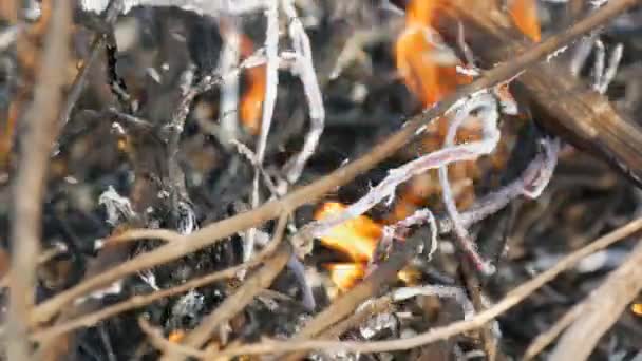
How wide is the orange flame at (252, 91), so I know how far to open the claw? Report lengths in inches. 0.5 in
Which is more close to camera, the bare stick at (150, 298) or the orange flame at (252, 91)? The bare stick
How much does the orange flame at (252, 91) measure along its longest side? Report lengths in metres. 0.057 m
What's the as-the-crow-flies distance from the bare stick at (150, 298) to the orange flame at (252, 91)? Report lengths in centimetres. 28.5 cm
